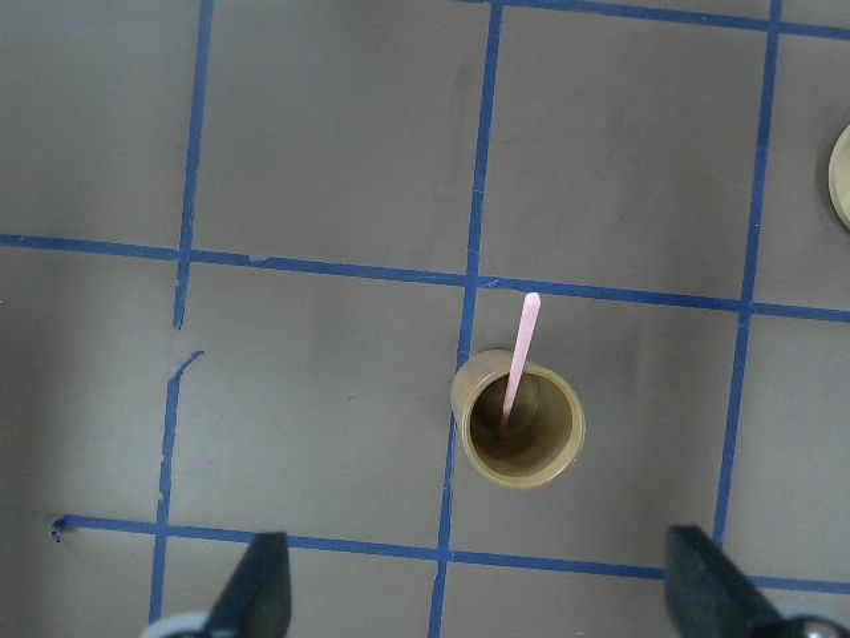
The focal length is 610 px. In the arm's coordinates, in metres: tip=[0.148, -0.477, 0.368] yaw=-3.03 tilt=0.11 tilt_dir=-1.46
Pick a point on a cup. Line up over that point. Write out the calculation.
Cup: at (526, 455)
Where the gripper would land: (443, 394)
Gap right in the image ≈ 0.060 m
Gap up in the image ≈ -0.038 m
Image right, in the arm's axes = (cos(yaw), sin(yaw)) = (cos(-3.03), sin(-3.03)) = (-0.994, -0.111)
Image up, in the arm's axes = (-sin(yaw), cos(yaw)) = (0.111, -0.994)
Move = gap right * image right + gap up * image up = 0.060 * (-0.994, -0.111) + (-0.038) * (0.111, -0.994) = (-0.064, 0.031) m
New position = tip + move = (0.148, -0.477) + (-0.064, 0.031) = (0.084, -0.446) m
Length of the move = sqrt((-0.064)^2 + 0.031^2) = 0.071 m
Lined up before the move (within 0.02 m)? 0.071 >= 0.02, so no
